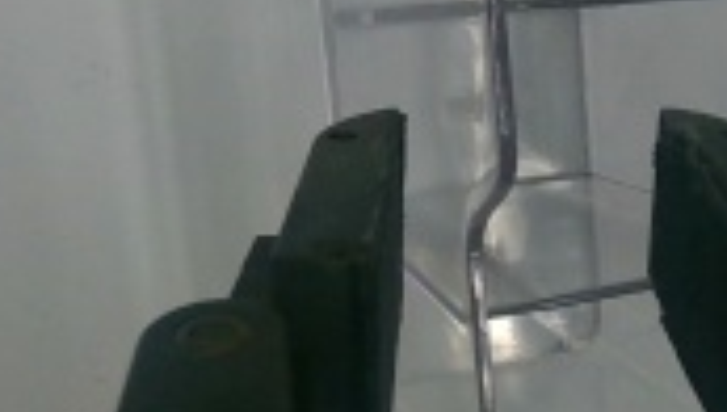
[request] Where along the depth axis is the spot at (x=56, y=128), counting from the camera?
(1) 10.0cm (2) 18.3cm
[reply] (2)
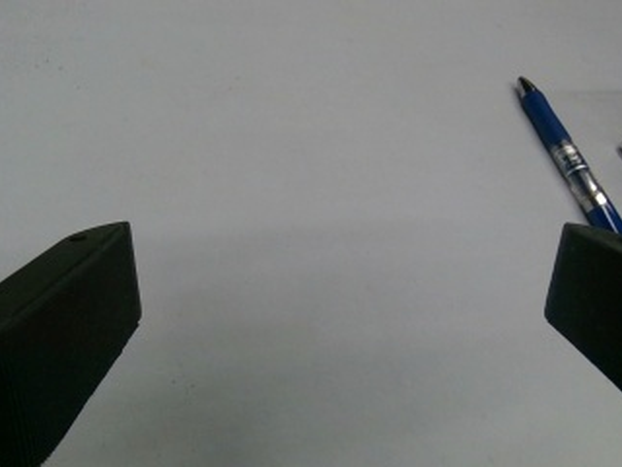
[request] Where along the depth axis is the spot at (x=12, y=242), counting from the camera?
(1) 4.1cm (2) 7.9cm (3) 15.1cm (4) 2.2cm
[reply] (3)
